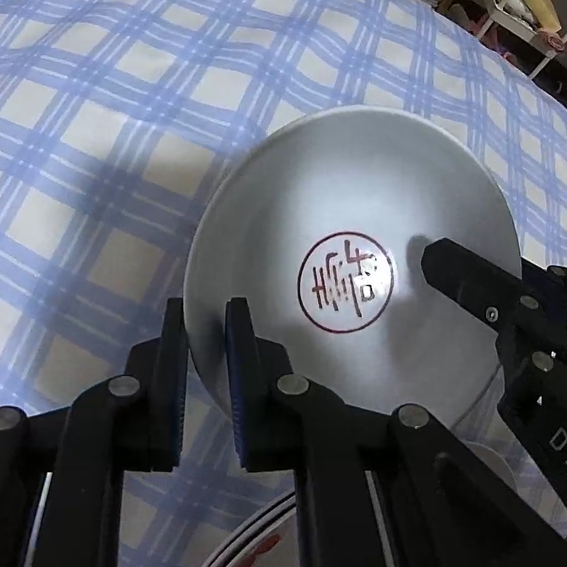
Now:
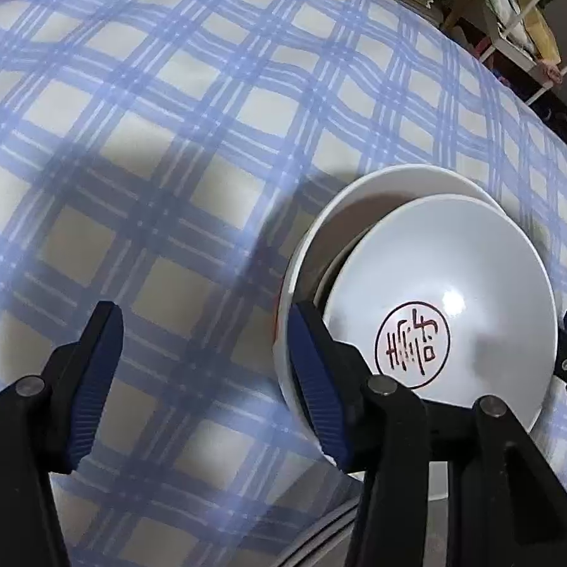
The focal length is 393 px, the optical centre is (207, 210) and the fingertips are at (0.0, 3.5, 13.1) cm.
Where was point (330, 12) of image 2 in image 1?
out of view
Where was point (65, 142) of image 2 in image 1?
[32, 133]
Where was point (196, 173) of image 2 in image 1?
[147, 150]
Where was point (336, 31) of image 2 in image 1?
[298, 8]
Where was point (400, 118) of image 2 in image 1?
[366, 85]
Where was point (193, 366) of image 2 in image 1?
[145, 330]
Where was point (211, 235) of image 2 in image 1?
[161, 206]
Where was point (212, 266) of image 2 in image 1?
[162, 235]
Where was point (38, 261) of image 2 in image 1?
[7, 238]
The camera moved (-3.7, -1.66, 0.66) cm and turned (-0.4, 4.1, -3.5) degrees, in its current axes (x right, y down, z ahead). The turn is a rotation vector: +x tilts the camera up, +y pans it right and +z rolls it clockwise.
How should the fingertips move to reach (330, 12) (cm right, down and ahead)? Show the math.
Match in image 1: out of view, so can't triangulate
Estimated depth ≈ 26.7 cm
Right of the camera ≈ 9.6 cm
Down from the camera ≈ -15.4 cm
From the fingertips = (right, down, depth) - fingertips = (9.6, -15.4, 26.7) - (0.0, 3.5, 13.1) = (9.6, -18.9, 13.6) cm
Would closing now pinch that exact spot? no
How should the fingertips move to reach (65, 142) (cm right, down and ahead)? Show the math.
Match in image 1: (32, 133)
Lens distortion: too large to triangulate
Estimated depth ≈ 18.6 cm
Right of the camera ≈ -7.1 cm
Down from the camera ≈ -3.4 cm
From the fingertips = (right, down, depth) - fingertips = (-7.1, -3.4, 18.6) - (0.0, 3.5, 13.1) = (-7.1, -6.9, 5.5) cm
Would closing now pinch that exact spot? no
